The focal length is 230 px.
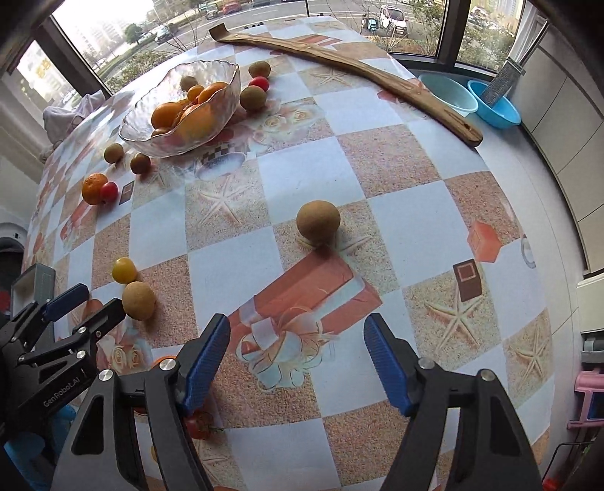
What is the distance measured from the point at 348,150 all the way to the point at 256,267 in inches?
4.41

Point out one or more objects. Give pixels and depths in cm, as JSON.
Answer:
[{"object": "small tomato", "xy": [200, 423], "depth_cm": 10.8}, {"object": "round brown fruit", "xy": [318, 223], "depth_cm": 12.9}]

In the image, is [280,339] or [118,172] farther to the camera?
[118,172]

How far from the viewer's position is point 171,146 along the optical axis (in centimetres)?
15.8

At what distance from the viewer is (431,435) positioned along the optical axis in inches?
1.63

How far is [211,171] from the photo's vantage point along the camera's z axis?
0.176m

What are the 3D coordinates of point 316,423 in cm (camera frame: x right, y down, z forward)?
(1.2, 10.1, 11.5)

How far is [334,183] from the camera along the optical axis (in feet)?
0.511

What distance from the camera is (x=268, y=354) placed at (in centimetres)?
13.1

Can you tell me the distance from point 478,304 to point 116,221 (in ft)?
1.039

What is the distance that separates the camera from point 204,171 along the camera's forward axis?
0.177m

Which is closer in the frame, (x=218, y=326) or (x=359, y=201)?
(x=218, y=326)

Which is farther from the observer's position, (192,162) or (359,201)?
(192,162)

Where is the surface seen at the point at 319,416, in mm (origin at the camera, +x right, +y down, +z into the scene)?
(14, 95, 116)

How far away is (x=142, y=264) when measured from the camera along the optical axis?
16.2 centimetres

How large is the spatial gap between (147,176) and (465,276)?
0.943 feet

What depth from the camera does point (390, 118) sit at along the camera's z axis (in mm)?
166

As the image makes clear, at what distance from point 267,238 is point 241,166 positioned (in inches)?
2.71
